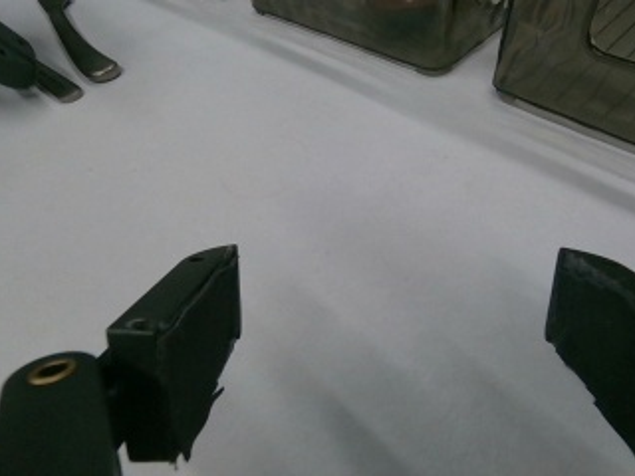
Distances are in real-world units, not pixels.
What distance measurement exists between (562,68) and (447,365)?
0.12 meters

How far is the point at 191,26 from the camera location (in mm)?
282

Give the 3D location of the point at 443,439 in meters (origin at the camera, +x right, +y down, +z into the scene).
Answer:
(0.032, 0.052, 0.108)

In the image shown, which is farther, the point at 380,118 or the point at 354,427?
the point at 380,118

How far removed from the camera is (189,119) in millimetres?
216

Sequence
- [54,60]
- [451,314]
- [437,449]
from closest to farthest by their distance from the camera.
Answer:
[437,449], [451,314], [54,60]

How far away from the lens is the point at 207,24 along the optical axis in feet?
0.92

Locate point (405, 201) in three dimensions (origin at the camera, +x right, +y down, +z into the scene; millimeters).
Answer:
(34, -14, 161)

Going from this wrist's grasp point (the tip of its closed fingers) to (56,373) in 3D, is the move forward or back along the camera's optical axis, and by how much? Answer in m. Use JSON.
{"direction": "back", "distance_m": 0.050}

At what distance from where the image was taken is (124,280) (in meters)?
0.16

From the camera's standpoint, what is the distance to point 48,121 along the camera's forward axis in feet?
0.77

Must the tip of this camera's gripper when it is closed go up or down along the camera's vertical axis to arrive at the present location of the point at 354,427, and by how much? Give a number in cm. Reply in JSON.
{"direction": "down", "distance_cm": 4.4}

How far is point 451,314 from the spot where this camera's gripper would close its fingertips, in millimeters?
34

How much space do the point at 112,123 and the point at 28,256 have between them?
0.270 ft

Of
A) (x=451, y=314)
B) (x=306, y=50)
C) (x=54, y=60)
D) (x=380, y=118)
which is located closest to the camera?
(x=451, y=314)

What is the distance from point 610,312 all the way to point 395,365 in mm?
63

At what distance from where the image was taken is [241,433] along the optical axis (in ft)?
0.39

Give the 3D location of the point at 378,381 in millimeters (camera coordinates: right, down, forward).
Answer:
(17, 41, 120)

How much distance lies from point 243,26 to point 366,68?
0.319 feet

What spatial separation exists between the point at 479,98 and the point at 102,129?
7.23 inches

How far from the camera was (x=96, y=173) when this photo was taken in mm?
200

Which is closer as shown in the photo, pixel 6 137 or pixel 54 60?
pixel 6 137

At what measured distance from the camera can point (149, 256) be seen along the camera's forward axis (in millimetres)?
164

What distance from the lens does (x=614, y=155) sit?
159 millimetres

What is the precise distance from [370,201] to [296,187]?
31mm

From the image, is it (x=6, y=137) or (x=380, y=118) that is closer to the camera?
(x=380, y=118)

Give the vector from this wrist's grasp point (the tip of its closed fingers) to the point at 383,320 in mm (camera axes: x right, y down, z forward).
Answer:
(3, 19, 21)
